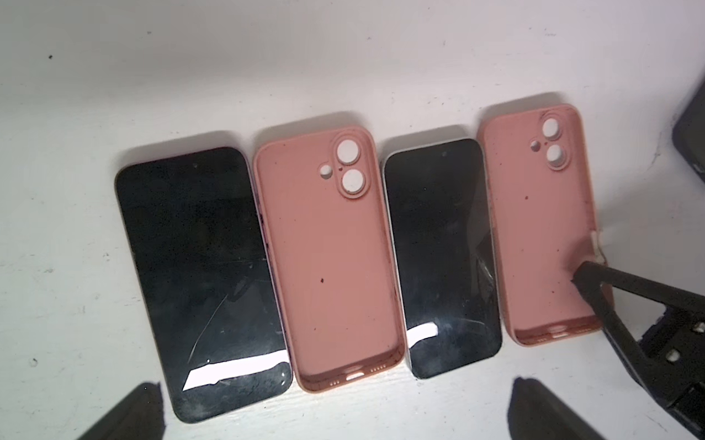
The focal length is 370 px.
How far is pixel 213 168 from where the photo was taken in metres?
0.21

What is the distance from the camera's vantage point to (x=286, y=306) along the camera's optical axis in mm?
236

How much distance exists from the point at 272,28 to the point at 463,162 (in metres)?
0.14

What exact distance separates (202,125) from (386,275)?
145 millimetres

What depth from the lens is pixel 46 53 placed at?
185mm

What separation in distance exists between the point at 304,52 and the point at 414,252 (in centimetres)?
13.9

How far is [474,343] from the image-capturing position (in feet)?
0.89

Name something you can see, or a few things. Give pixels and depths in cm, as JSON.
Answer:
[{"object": "bare black phone", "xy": [202, 278], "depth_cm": 21.8}, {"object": "empty pink phone case", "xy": [324, 266], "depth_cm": 23.9}]

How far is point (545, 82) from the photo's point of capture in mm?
263

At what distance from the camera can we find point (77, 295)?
0.21 metres

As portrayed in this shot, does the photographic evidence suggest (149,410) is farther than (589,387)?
No

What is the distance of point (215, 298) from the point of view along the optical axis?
222 millimetres

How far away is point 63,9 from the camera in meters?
0.18

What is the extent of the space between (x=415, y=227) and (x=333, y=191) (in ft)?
0.20

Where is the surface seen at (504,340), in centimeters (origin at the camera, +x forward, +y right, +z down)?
(28.5, 11.1, 8.2)

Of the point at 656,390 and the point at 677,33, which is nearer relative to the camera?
the point at 656,390

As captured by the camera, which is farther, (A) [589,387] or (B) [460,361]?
(A) [589,387]

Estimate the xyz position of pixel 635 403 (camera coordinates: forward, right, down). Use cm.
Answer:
(32.7, 23.3, 14.1)
